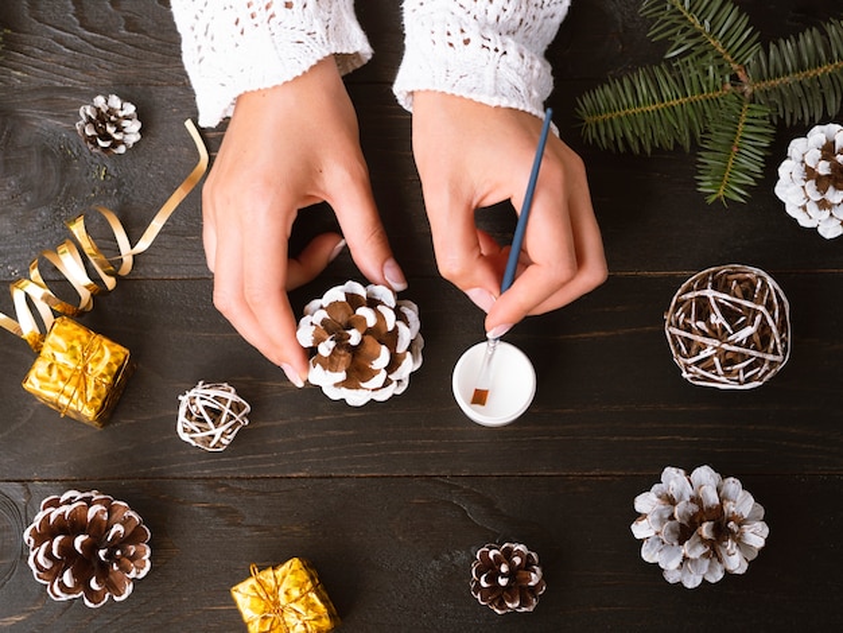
depth to the pine cone at (x=699, y=525) (metres)	0.632
dist the woven rattan ball at (x=729, y=327) to the brown pine cone at (x=88, y=547) (metres)	0.362
the woven rattan ball at (x=729, y=327) depth value (metres)	0.617
the gold gift box at (x=78, y=372) depth from viewpoint (metres)	0.651
Distance (the pine cone at (x=699, y=525), the gold gift box at (x=78, y=372)) (metres)	0.347
the brown pine cone at (x=88, y=547) z-depth (metres)	0.642
camera depth of the point at (x=820, y=291) (metres)	0.668
the point at (x=147, y=338) depth value (metres)	0.679
